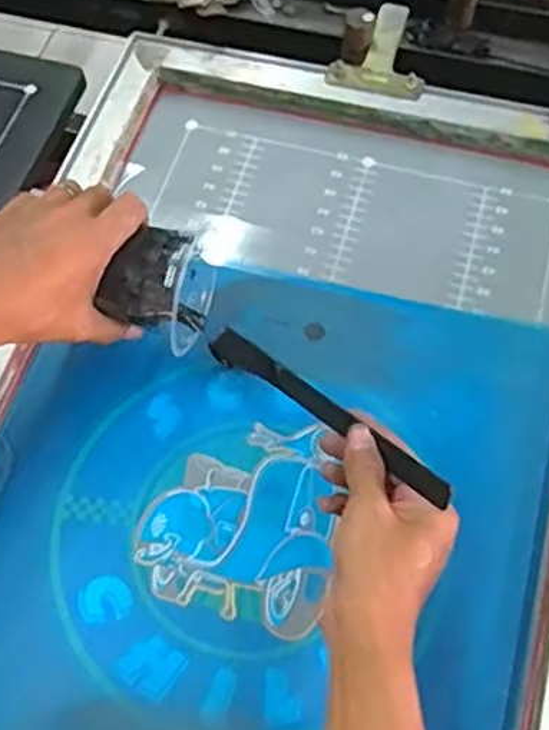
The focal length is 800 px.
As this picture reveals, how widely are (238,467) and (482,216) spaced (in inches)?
11.35

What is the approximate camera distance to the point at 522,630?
51.4 cm

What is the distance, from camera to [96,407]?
589mm

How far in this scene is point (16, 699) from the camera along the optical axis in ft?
1.680

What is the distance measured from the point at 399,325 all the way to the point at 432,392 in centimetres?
5.7

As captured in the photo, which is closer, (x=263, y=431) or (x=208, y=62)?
(x=263, y=431)

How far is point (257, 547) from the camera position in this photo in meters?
0.540

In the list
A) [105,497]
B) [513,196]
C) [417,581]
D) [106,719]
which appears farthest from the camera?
[513,196]

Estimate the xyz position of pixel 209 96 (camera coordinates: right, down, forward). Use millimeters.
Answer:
(-58, -242, 723)

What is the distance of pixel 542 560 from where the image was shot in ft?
1.754

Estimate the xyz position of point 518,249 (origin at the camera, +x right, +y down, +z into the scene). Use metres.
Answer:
(0.194, -0.092, 0.644)

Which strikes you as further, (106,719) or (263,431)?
(263,431)

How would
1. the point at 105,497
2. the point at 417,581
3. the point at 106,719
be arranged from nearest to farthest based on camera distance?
the point at 417,581 → the point at 106,719 → the point at 105,497

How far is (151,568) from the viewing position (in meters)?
0.537

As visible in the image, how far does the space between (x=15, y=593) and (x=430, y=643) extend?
0.280 metres

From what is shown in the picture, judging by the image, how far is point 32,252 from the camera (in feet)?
1.543

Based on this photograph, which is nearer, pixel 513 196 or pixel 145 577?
pixel 145 577

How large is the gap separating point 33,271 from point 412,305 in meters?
0.291

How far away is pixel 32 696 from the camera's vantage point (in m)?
0.512

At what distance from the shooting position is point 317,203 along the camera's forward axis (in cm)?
66.9

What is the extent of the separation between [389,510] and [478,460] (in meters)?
0.160

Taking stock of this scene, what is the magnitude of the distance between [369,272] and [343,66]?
197 millimetres

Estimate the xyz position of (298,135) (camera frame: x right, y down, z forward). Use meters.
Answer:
(0.021, -0.201, 0.703)
